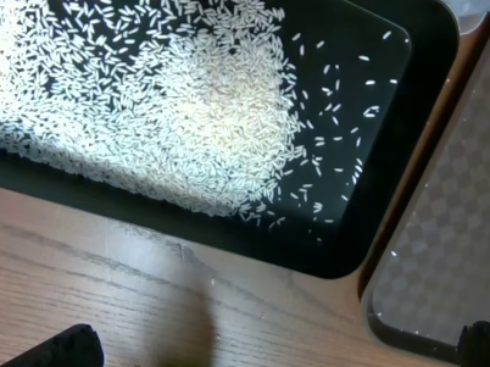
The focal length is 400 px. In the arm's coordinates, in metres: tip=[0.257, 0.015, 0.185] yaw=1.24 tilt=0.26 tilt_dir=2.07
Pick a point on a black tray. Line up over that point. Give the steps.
Black tray: pixel (341, 15)
Going straight down, the gripper lands at: (228, 181)
Gap right in the picture ≈ 0.075 m
Gap up in the picture ≈ 0.110 m
Picture right, in the arm's axes = (cos(yaw), sin(yaw)) = (cos(1.24), sin(1.24)) = (0.325, 0.946)
Picture up, in the arm's axes = (-sin(yaw), cos(yaw)) = (-0.946, 0.325)
Move = gap right × picture right + gap up × picture up = 0.075 × (0.325, 0.946) + 0.110 × (-0.946, 0.325) = (-0.080, 0.107) m
Goal = tip + move = (0.257, 0.015) + (-0.080, 0.107) = (0.177, 0.122) m
Length of the move = √((-0.080)² + 0.107²) = 0.134 m
Lined up before moving (within 0.02 m)? 0.134 ≥ 0.02, so no
